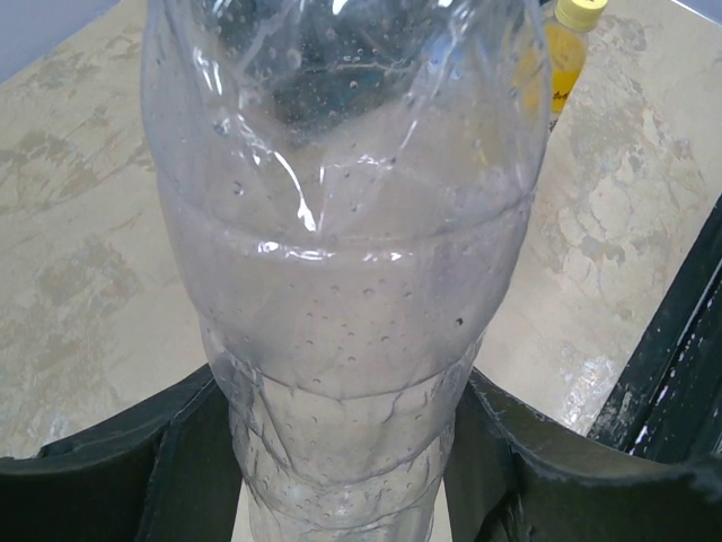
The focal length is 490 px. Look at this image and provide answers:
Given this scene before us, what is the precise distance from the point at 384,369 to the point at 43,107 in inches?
23.88

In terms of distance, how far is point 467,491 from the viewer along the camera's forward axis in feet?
0.32

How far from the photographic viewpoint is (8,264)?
46.2 cm

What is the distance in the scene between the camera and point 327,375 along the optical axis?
7.0 centimetres

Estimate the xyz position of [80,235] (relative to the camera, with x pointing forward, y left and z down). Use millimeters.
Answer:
(476, 273, -35)

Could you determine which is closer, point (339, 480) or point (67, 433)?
point (339, 480)

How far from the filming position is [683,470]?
0.04 m

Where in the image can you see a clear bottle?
(343, 226)

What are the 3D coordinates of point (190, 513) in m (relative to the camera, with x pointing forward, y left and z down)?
(0.089, 0.031, 0.044)

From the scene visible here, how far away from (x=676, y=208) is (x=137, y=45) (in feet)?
2.09

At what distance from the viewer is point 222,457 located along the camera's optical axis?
0.11m

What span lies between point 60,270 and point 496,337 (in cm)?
41.8

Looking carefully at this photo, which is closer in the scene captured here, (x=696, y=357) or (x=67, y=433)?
(x=67, y=433)

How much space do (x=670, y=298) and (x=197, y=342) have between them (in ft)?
1.52

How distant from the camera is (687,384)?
1.464 ft

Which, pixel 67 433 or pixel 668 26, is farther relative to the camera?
pixel 668 26

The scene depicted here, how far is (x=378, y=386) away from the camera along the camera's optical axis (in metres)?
0.07

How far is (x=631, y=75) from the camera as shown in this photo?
0.59 meters
